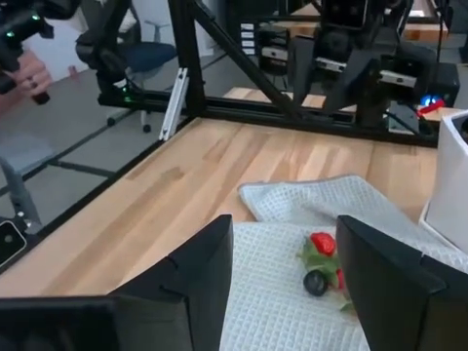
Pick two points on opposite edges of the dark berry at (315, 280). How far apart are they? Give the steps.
True size ≈ 2.4 cm
Edge pixels: (315, 270), (315, 295)
Size in the image = 295 − 270 = 25 px
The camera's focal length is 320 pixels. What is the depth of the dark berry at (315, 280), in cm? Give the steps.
Distance from the camera = focal length × true size / size in the image = 320 × 2.4 / 25 = 30.7 cm
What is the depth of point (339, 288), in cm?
31.4
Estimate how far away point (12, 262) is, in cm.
36.8
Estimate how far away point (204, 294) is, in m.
0.071
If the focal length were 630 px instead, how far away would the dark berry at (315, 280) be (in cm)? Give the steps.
Distance from the camera = focal length × true size / size in the image = 630 × 2.4 / 25 = 60.5 cm
